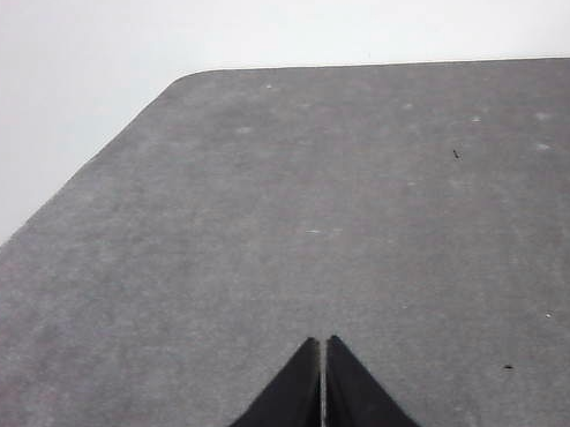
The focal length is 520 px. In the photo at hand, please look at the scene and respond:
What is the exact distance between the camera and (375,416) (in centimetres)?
8.4

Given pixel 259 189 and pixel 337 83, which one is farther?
pixel 337 83

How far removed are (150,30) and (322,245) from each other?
48.4cm

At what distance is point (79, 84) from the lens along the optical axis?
0.761 meters

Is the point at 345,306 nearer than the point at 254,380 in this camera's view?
No

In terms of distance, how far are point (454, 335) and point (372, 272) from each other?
69mm

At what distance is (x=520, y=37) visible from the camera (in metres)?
0.655

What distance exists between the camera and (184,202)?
42.9 centimetres

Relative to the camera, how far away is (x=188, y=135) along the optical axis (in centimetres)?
54.6

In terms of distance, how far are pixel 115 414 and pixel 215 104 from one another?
432 millimetres

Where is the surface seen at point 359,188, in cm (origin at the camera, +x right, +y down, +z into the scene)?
(6.0, -2.0, 42.0)

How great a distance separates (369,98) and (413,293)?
33.8 cm

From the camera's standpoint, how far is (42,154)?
821mm

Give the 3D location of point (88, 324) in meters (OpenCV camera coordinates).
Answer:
(-0.114, 0.065, 0.315)

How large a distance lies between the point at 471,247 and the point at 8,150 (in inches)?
28.77

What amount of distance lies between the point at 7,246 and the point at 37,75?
0.444 meters

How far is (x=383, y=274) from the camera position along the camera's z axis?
1.065 ft

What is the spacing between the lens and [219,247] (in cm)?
36.8

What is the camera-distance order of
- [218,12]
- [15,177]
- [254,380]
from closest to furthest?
1. [254,380]
2. [218,12]
3. [15,177]

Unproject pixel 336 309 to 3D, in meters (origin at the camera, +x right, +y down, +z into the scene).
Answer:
(0.030, 0.056, 0.302)

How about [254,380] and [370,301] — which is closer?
[254,380]

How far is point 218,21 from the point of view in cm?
69.5

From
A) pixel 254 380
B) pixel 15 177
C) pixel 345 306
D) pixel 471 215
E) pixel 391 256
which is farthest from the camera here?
pixel 15 177
